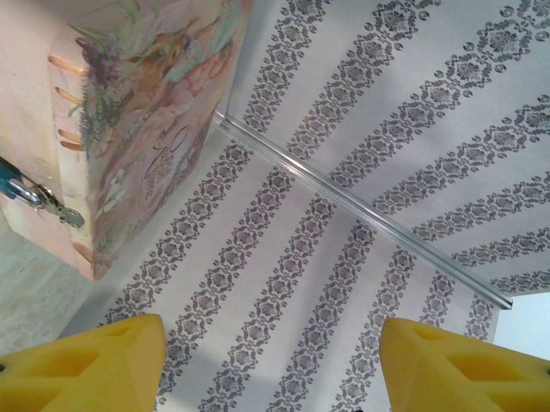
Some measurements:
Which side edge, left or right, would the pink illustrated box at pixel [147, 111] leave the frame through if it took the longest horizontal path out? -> right
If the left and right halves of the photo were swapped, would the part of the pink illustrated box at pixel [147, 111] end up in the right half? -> yes
